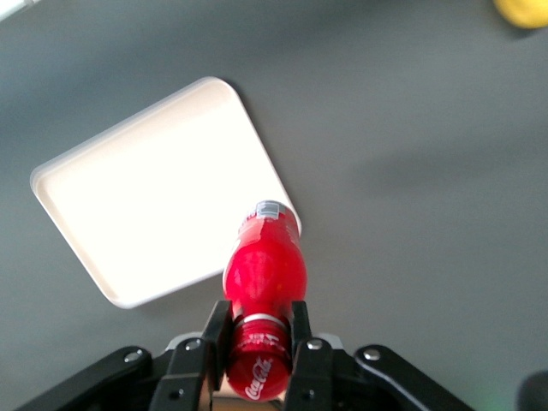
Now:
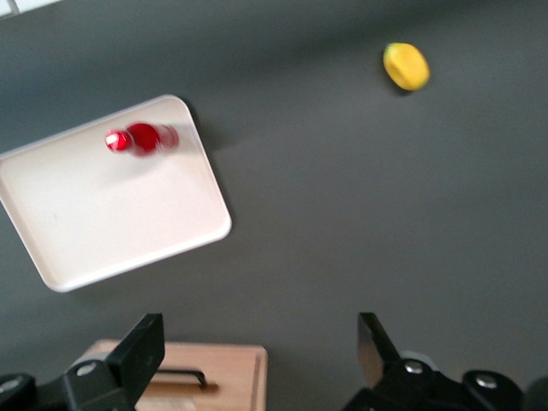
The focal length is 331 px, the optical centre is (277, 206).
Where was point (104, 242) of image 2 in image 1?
[159, 254]
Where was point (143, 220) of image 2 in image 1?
[198, 228]
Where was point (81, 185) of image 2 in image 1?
[128, 194]
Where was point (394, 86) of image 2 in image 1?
[507, 27]
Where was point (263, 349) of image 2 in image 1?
hidden
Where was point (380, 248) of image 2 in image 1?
[486, 242]
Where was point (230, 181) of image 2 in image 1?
[293, 175]
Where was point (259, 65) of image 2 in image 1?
[318, 25]
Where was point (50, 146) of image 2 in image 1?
[89, 155]
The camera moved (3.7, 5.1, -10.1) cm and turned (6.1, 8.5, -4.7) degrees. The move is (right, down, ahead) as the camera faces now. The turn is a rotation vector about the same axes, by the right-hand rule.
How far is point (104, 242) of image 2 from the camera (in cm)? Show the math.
Match in image 1: (159, 254)
Lens distortion: small
Without the rotation = (159, 254) rotated by (-6.1, -8.5, 4.7) degrees = (91, 282)
Parallax in y = 282 − 242 = 40 px
Pixels from centre = 282 − 206 = 76 px
Depth = (focal length × move down − pixels from centre × move ahead) ÷ parallax = (331 × 5.1 − 76 × (-10.1)) ÷ 40 = (1688.1 − (-767.6)) ÷ 40 = 2455.7 ÷ 40 = 61.4 cm
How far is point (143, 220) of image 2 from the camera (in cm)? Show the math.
Match in image 1: (198, 228)
Lens distortion: small
Without the rotation = (198, 228) rotated by (-6.1, -8.5, 4.7) degrees = (139, 257)
Parallax in y = 257 − 220 = 37 px
Pixels from centre = 257 − 206 = 51 px
Depth = (focal length × move down − pixels from centre × move ahead) ÷ parallax = (331 × 5.1 − 51 × (-10.1)) ÷ 37 = (1688.1 − (-515.1)) ÷ 37 = 2203.2 ÷ 37 = 59.5 cm
